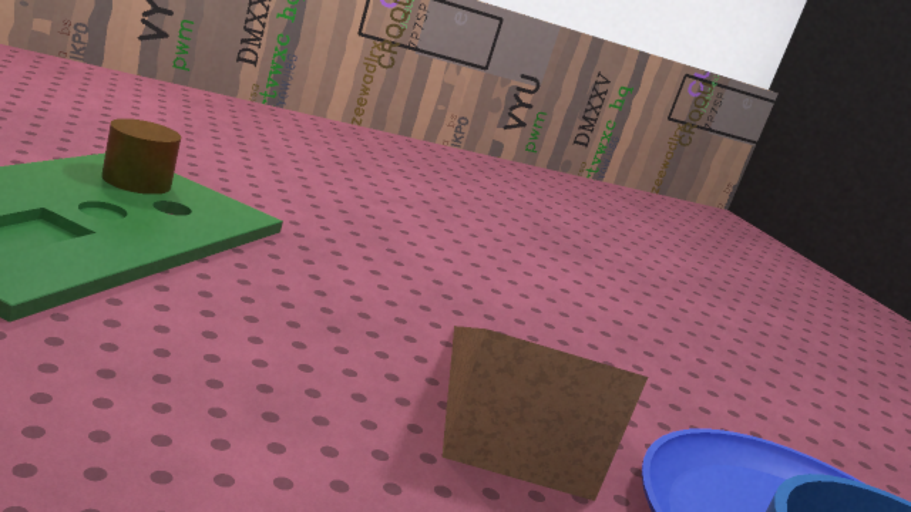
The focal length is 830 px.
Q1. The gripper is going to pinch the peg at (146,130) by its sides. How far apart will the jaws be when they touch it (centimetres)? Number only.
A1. 4

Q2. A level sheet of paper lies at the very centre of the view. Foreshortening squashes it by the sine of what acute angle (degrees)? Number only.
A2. 19

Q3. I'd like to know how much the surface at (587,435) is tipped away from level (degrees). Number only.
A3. 90

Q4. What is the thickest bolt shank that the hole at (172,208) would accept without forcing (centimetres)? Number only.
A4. 2

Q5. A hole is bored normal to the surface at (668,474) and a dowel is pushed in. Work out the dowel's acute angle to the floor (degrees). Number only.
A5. 67

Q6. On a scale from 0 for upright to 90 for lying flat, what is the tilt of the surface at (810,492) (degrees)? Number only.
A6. 0

